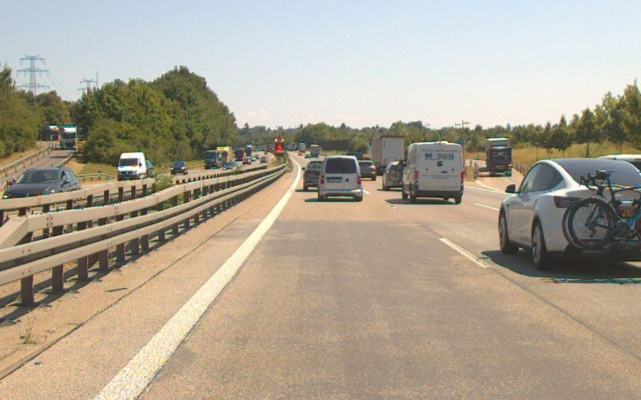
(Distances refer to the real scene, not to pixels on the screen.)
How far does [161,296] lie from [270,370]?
15.7 feet

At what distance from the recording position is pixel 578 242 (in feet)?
46.6

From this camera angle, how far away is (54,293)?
40.9ft

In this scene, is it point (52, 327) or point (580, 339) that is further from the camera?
point (52, 327)

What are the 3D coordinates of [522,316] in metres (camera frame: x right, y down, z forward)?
(2.02, 1.11, 10.61)

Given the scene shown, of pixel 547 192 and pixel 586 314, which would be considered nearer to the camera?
pixel 586 314

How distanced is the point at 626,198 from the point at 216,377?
8051 millimetres

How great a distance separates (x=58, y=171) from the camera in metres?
38.4

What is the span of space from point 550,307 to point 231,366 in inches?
179

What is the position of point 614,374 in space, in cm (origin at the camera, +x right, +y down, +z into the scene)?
(212, 120, 766)

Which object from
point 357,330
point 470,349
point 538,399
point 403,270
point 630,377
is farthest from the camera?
point 403,270

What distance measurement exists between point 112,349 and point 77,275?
611 centimetres

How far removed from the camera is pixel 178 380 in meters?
7.52

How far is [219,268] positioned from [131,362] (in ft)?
24.2

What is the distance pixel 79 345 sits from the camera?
8.99 meters

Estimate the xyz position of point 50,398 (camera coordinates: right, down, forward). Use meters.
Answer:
(-1.75, 1.22, 6.98)

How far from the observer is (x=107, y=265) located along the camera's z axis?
15.3 m

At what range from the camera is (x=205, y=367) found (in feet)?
25.9

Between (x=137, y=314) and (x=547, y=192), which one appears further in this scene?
(x=547, y=192)

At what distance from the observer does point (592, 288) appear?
12973 mm

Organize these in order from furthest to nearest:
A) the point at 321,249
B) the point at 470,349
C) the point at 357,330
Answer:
the point at 321,249 > the point at 357,330 > the point at 470,349

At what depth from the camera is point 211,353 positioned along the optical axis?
8.50 m

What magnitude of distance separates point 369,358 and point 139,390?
1927 millimetres
